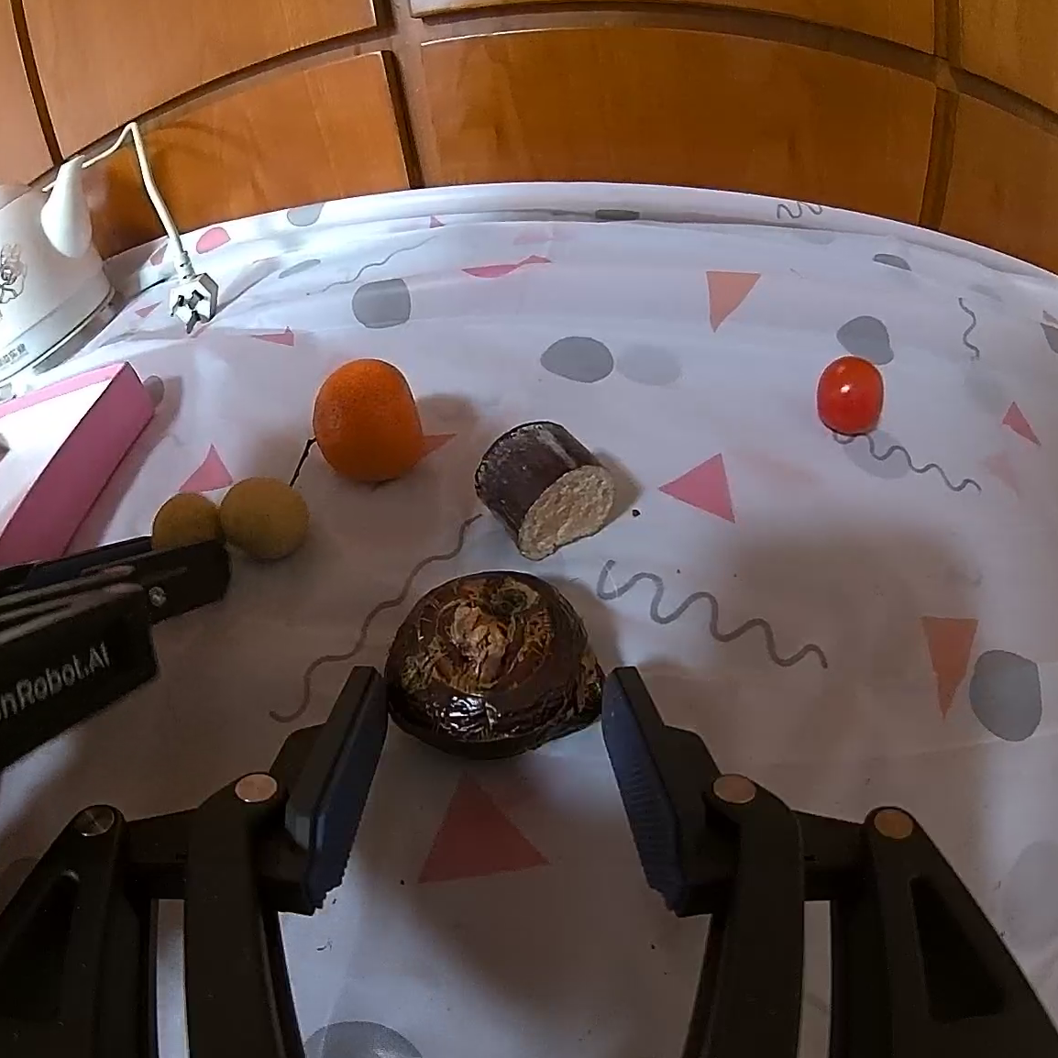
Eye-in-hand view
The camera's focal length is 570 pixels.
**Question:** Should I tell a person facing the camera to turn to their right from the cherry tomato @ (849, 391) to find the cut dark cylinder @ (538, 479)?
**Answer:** yes

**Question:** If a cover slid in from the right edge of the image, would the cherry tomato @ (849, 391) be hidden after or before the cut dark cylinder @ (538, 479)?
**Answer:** before

